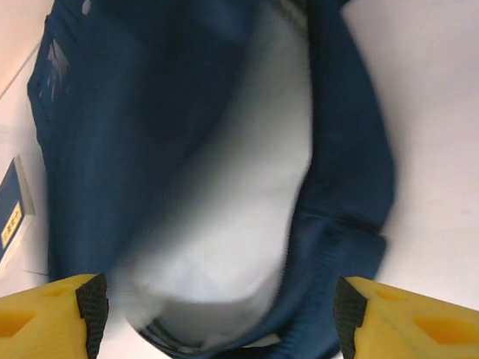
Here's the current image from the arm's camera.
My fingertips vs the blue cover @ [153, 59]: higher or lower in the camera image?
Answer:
lower
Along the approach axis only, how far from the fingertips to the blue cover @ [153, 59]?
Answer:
0.217 m
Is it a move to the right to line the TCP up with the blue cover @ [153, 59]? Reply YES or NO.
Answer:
NO
